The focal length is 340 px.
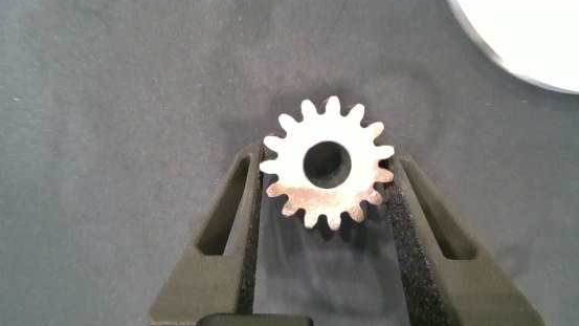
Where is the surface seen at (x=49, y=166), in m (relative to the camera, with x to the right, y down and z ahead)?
(-0.098, 0.001, 0.139)

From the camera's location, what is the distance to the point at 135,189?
0.14 m

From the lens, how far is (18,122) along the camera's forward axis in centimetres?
13.6

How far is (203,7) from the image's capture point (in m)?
0.13

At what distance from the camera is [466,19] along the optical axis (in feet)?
0.42

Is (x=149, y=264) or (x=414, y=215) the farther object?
(x=149, y=264)

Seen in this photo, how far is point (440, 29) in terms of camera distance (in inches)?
5.31

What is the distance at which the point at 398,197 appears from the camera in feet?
0.33

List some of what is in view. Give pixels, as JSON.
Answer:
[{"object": "gripped gear", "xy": [326, 163]}]

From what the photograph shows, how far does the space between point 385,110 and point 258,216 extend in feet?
0.23

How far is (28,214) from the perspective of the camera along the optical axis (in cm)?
14.1

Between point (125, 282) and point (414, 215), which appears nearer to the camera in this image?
point (414, 215)

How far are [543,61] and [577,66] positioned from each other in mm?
13

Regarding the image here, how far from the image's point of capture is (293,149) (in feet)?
0.37

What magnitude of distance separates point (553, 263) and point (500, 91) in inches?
3.21

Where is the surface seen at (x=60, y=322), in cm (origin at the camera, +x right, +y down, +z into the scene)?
(-10.0, 7.0, 14.7)

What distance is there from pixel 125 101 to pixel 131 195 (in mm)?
39

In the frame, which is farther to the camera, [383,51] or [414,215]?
[383,51]
